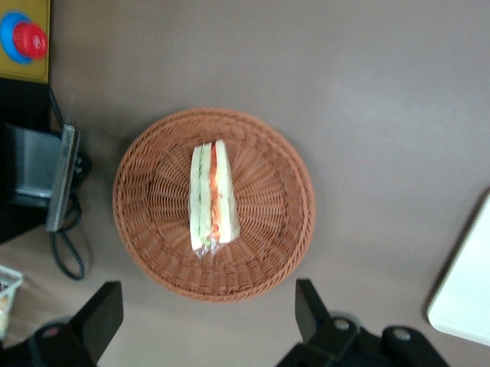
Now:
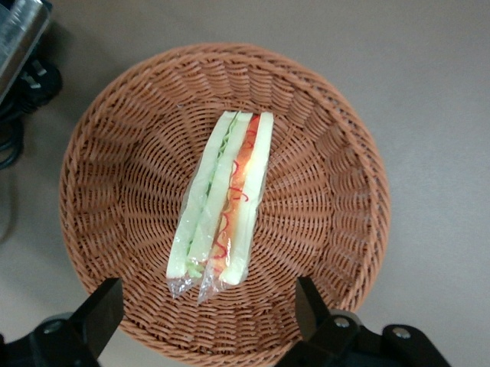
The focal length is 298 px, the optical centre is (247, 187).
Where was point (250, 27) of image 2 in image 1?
[192, 88]
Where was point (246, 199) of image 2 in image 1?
[221, 196]
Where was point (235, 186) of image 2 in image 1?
[213, 191]
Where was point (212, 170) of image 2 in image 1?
[198, 186]
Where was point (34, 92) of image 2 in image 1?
[79, 174]
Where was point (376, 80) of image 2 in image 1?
[280, 94]
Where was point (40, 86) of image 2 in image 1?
[81, 169]
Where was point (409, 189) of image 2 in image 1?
[326, 152]
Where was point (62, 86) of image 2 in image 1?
[92, 163]
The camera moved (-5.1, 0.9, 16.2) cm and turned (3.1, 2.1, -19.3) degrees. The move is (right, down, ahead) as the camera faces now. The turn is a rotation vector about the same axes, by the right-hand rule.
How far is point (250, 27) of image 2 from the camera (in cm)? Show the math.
In image 1: (192, 88)
Lens distortion: small
Without the rotation = (192, 88) rotated by (-3.1, -2.1, 19.3) degrees = (215, 91)
Parallax in y = 91 - 27 = 64 px
Pixels from centre = 91 - 187 = -96 px
Depth = (focal length · move down - pixels from centre · move ahead) / parallax = (298 · 0.9 - (-96) · 16.2) / 64 = (268.2 - (-1555.2)) / 64 = 1823.4 / 64 = 28.5 cm
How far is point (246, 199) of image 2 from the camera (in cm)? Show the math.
In image 1: (221, 196)
Lens distortion: small
Without the rotation = (221, 196) rotated by (-3.1, -2.1, 19.3) degrees = (206, 201)
Parallax in x = 206 - 246 = -40 px
Pixels from centre = 206 - 247 = -41 px
Depth = (focal length · move right - pixels from centre · move ahead) / parallax = (298 · (-5.1) - (-41) · 16.2) / (-40) = (-1519.8 - (-664.2)) / (-40) = -855.6 / (-40) = 21.4 cm
